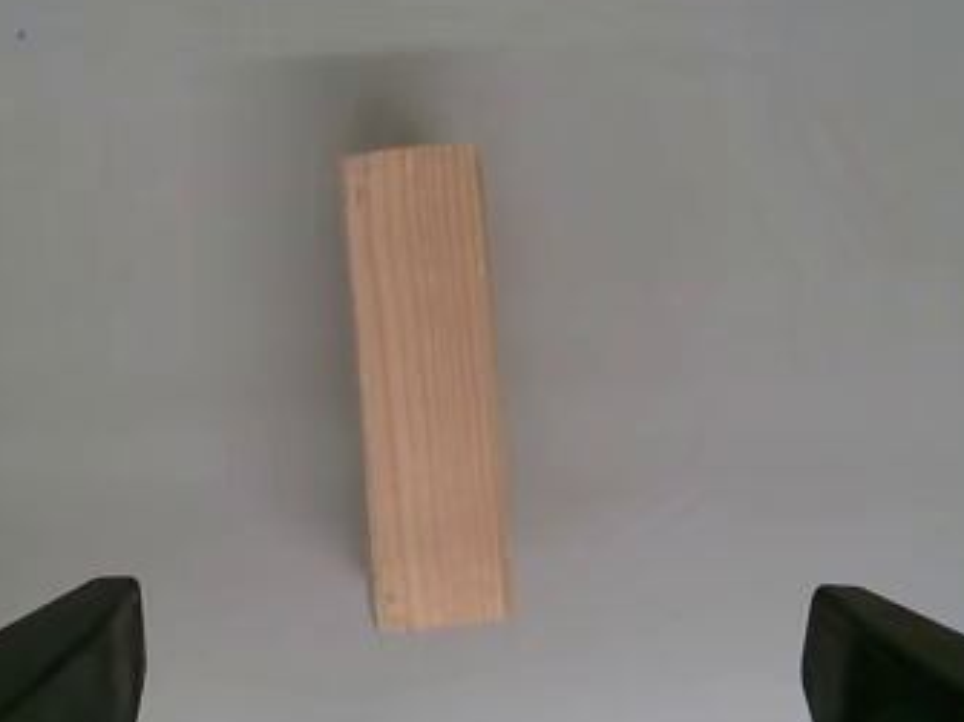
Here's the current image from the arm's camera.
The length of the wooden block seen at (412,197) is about 12.3 centimetres.
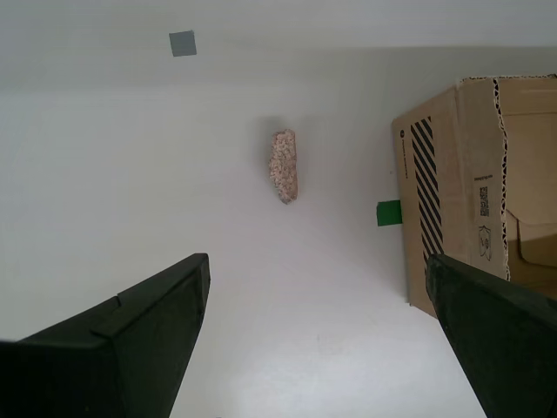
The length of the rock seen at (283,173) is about 6.7 centimetres.
